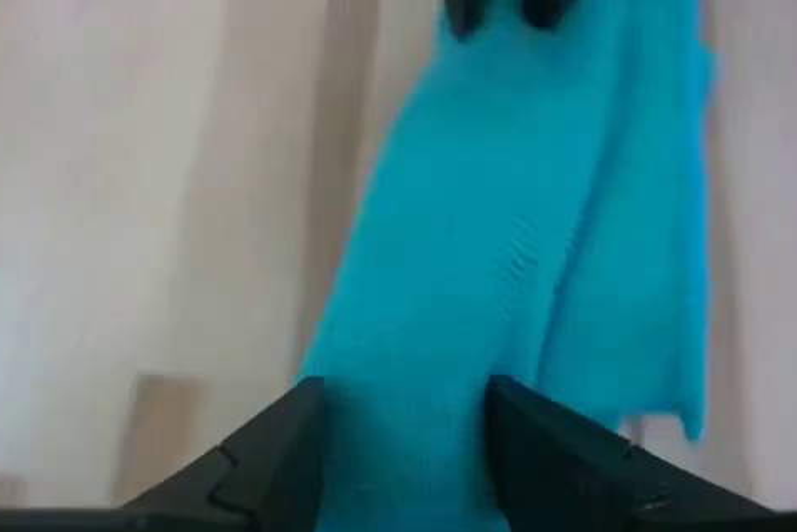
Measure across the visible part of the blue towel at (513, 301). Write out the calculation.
Actual size ≈ 8.1 cm
Edge pixels: (329, 301), (704, 301)
Size in pixels = 704 - 329 = 375 px
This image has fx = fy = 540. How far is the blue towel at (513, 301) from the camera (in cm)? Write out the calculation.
Depth = focal length × actual size / size in pixels = 540 × 8.1 / 375 = 11.7 cm
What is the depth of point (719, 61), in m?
0.134
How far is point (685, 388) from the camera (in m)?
0.112
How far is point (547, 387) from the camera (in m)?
0.115
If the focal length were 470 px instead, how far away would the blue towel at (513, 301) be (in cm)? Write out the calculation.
Depth = focal length × actual size / size in pixels = 470 × 8.1 / 375 = 10.2 cm
